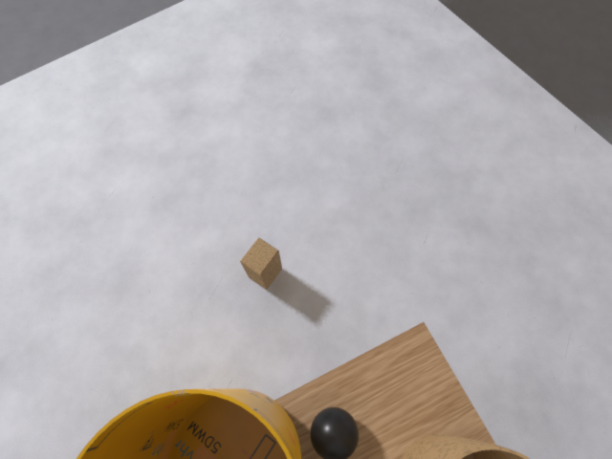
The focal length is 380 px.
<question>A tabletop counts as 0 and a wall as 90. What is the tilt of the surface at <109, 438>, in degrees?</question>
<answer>89 deg</answer>
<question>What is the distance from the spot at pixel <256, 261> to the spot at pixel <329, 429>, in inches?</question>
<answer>6 inches</answer>
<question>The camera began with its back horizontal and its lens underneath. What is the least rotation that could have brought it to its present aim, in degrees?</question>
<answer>22 deg</answer>
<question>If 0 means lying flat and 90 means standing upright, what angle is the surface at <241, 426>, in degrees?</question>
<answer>0 deg</answer>
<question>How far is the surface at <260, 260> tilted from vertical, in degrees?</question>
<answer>90 deg</answer>
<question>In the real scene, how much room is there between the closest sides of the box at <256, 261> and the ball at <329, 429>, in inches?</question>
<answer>5 inches</answer>
